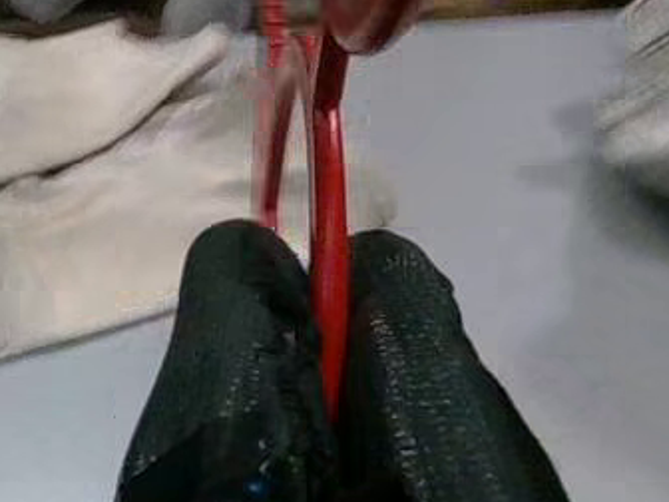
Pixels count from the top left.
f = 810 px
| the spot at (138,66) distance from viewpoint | 629 millimetres. |
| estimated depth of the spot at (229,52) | 663 millimetres. |
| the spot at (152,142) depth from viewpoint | 541 millimetres. |
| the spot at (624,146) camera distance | 465 millimetres. |
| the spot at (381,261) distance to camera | 85 millimetres. |
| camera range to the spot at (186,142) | 540 millimetres. |
